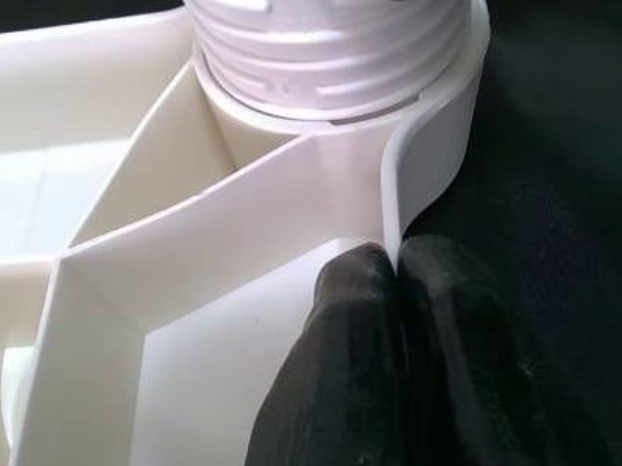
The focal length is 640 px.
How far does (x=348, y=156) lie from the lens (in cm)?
13.0

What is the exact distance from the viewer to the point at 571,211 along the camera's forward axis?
0.480 ft

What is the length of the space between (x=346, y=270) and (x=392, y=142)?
4.3 cm

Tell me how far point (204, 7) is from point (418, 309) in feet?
0.22

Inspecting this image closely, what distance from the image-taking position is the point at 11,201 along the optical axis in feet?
0.63

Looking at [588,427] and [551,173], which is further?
[551,173]

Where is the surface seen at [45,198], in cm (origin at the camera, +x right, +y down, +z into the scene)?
(-7.7, -1.0, 18.8)

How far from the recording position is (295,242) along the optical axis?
0.15 meters

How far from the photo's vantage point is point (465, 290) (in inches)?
2.86

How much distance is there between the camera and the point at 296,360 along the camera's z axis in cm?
7.1

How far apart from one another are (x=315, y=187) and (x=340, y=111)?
20 mm

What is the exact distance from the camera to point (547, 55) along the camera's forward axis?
173 millimetres

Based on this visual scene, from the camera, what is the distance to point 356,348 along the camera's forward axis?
0.218 ft

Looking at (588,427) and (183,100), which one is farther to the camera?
(183,100)

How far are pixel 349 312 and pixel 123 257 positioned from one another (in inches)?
3.04

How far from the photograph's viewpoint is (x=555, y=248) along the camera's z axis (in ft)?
0.47

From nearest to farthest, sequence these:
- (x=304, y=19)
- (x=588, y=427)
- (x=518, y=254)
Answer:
(x=588, y=427) < (x=304, y=19) < (x=518, y=254)

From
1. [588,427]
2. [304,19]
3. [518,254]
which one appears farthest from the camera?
[518,254]

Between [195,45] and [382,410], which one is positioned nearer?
[382,410]

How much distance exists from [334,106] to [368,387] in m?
0.07

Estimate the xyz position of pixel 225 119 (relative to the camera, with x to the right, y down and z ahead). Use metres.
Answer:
(-0.019, -0.025, 0.140)

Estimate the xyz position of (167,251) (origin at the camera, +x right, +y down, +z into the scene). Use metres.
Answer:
(-0.031, 0.004, 0.139)

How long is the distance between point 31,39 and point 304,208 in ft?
0.30
